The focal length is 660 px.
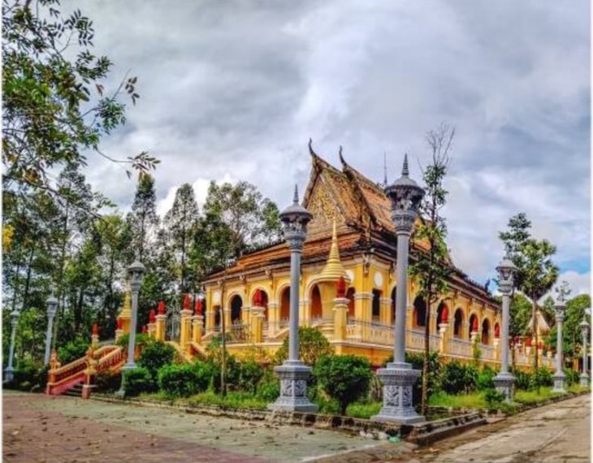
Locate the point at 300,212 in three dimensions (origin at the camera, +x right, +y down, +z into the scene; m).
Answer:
(0.08, -0.35, 12.16)

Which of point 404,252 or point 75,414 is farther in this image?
point 75,414

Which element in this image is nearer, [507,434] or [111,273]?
[507,434]

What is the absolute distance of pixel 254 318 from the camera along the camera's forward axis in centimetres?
1856

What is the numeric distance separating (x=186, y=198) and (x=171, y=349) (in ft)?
58.2

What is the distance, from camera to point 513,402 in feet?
49.1

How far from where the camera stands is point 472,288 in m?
27.7

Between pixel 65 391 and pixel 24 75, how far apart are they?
15335mm

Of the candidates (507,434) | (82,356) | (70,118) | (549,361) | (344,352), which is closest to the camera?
(70,118)

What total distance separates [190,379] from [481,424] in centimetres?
619

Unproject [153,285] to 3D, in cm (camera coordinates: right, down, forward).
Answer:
(-717, 272, 3344)

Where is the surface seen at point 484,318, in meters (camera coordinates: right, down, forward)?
(8.43, 3.92, 29.81)

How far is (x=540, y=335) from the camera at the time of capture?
1550 inches

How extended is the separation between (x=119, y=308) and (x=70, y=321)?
8.47ft

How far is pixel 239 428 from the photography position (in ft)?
32.7

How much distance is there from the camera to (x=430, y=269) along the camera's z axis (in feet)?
39.0

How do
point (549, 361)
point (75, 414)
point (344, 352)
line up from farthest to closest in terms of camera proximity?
point (549, 361)
point (344, 352)
point (75, 414)

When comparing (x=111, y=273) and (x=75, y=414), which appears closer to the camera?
(x=75, y=414)

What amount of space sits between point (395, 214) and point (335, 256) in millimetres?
9241

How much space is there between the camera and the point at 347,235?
74.0 ft

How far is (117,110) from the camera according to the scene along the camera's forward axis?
21.0 feet

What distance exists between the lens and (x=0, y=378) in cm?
476

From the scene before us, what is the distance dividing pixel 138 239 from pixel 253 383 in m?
22.4
